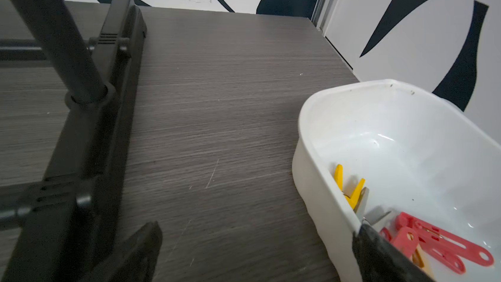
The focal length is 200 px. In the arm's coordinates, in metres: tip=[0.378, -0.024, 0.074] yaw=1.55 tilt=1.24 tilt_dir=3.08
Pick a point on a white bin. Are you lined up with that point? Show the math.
White bin: pixel (437, 171)
Going straight down, the gripper lands at: (253, 262)
Gap right in the image ≈ 0.173 m
Gap up in the image ≈ 0.072 m
Image right, in the arm's axes = (cos(yaw), sin(yaw)) = (cos(1.55), sin(1.55)) = (0.021, 1.000)
Image up, in the arm's axes = (-sin(yaw), cos(yaw)) = (-1.000, 0.021)
Move = gap right × image right + gap up × image up = 0.173 × (0.021, 1.000) + 0.072 × (-1.000, 0.021) = (-0.068, 0.175) m
New position = tip + move = (0.378, -0.024) + (-0.068, 0.175) = (0.310, 0.151) m
Length of the move = √((-0.068)² + 0.175²) = 0.188 m
Lined up (within 0.02 m)? 0.188 ≥ 0.02, so no
